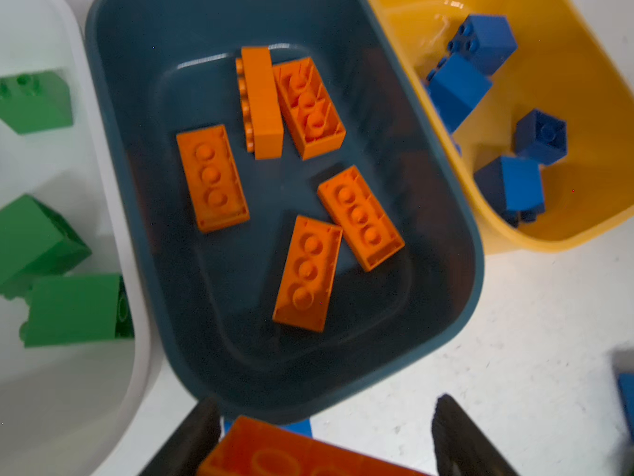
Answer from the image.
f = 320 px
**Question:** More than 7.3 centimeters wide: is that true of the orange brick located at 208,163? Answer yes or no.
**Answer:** No.

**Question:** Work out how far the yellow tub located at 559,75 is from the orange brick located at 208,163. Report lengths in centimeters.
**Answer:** Straight line: 28.6 centimeters.

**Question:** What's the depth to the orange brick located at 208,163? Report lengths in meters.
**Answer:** Somewhere near 0.211 meters.

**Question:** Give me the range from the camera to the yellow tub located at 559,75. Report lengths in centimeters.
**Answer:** Roughly 26.1 centimeters.

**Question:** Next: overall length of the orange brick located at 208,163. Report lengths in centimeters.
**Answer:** About 6.7 centimeters, I think.

